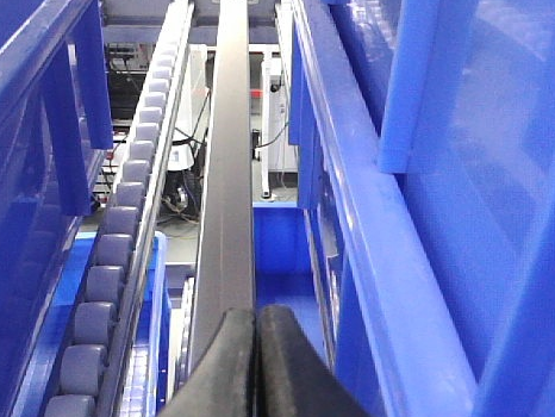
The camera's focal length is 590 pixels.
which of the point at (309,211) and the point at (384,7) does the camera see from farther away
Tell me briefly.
Looks like the point at (309,211).
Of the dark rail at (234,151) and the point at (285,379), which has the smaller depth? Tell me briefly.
Going with the point at (285,379).
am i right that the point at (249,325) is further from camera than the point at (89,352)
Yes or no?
No
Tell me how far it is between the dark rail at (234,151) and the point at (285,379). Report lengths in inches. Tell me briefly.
I'd say 17.5 inches.
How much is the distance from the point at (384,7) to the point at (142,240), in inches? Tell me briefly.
Straight line: 11.0 inches.
